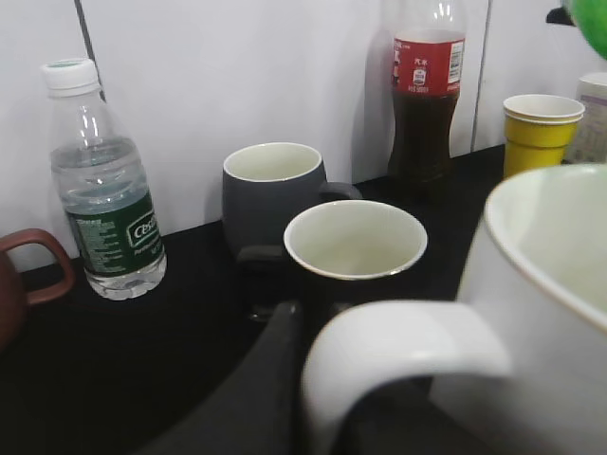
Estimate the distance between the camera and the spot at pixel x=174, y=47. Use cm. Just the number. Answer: 37.9
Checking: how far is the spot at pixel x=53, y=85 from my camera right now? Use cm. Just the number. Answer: 29.2
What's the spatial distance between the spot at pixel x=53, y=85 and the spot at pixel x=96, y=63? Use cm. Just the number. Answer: 7.7
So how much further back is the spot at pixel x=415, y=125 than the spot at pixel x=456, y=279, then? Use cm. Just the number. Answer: 9.4
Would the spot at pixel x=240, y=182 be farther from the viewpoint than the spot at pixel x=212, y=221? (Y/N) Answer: N.
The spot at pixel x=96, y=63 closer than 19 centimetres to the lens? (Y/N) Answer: N.
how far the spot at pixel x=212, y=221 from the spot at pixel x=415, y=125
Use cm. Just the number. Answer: 21.5
